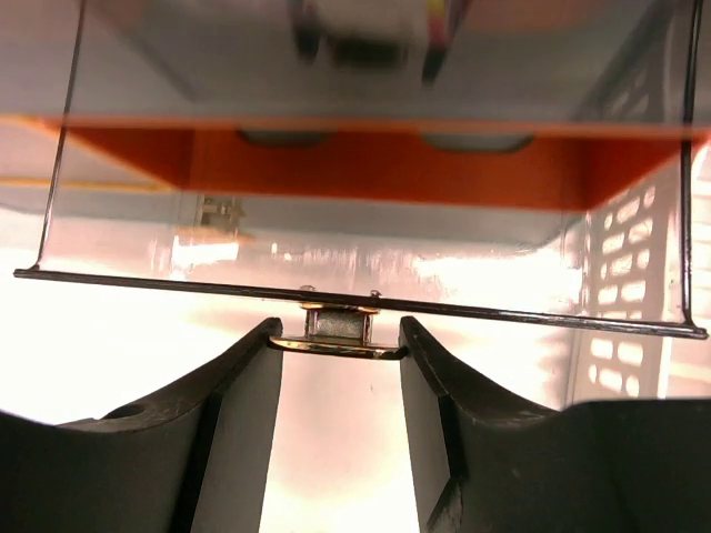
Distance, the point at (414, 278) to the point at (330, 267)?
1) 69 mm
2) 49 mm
2)
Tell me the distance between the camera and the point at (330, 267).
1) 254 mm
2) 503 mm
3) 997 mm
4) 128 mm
1)
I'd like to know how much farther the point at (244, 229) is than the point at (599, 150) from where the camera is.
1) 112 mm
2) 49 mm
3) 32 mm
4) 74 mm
1)
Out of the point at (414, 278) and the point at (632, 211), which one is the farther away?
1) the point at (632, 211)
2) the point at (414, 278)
2)
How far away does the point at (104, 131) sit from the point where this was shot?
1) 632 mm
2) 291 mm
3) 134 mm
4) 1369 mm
3)
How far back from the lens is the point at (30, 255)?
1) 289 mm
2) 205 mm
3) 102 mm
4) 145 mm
1)
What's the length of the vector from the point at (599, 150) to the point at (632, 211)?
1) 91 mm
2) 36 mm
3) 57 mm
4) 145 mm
3)
